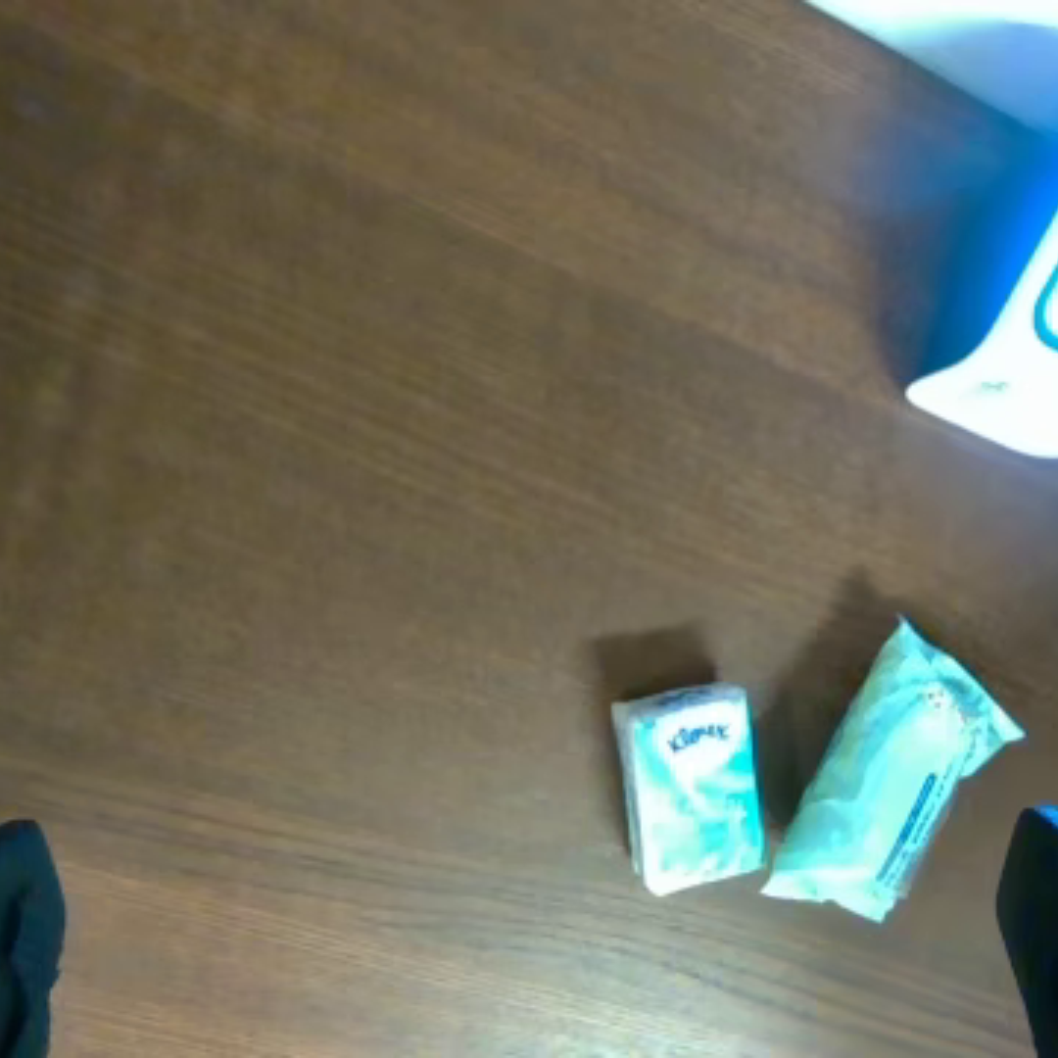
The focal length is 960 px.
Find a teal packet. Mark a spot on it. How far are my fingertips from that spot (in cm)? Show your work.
Where the fingertips would meet: at (529, 870), depth ≈ 9.5 cm
Teal packet: at (683, 730), depth ≈ 38.0 cm
Ahead = object depth - fingertip depth = 38.0 - 9.5 = 28.5 cm
Right of the fingertips ≈ 5.8 cm
Down from the fingertips ≈ 4.5 cm
Total distance = √(ahead² + right² + down²) = √(28.5² + 5.8² + 4.5²) = 29.4 cm
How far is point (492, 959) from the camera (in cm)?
39.7
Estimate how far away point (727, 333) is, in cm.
40.9
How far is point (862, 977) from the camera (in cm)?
43.9
